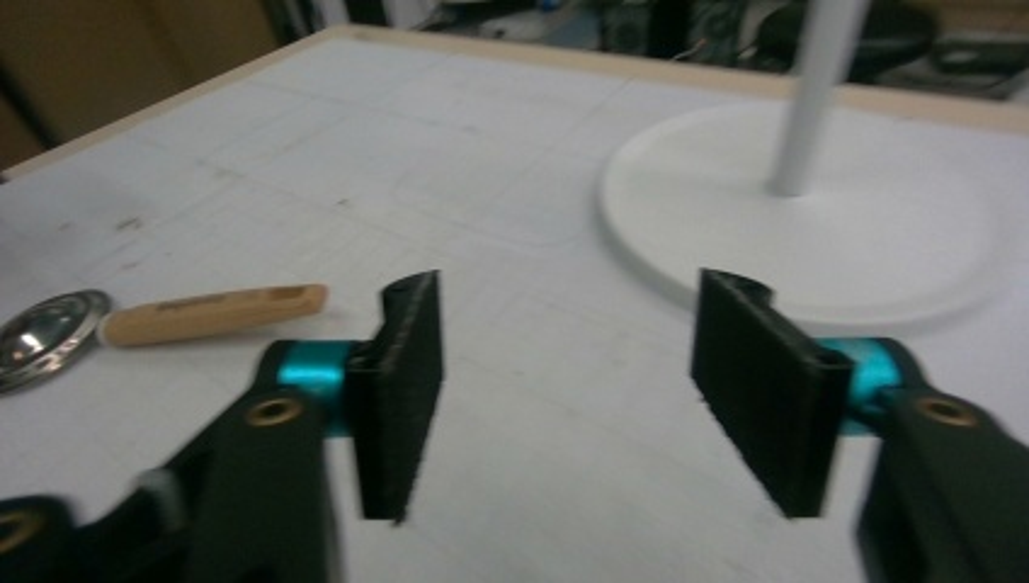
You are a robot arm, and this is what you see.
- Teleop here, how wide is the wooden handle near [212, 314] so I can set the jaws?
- about 1.9 cm
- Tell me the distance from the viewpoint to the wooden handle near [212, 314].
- about 25.3 cm
